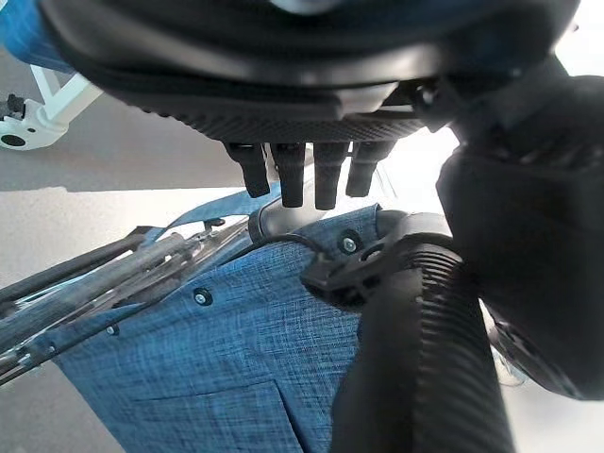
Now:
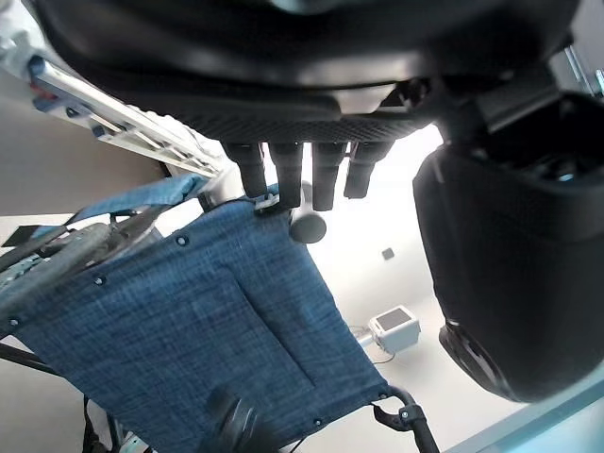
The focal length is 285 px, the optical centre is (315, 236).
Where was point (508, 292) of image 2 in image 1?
on the gripper
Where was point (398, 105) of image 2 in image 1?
on the gripper
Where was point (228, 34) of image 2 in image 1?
on the gripper
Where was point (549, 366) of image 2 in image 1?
on the gripper
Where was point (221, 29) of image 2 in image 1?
on the gripper
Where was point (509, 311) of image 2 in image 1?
on the gripper
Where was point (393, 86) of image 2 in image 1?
on the gripper
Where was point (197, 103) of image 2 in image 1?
on the gripper
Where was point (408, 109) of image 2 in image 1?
on the gripper
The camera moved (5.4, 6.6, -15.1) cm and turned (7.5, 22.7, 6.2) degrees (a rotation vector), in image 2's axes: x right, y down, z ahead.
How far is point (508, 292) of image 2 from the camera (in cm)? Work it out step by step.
Same point in image 1: it moves with the camera, so can't triangulate
Estimated depth ≈ 6.5 cm
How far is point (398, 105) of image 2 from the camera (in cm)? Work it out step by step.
Same point in image 1: it moves with the camera, so can't triangulate
Estimated depth ≈ 6.1 cm
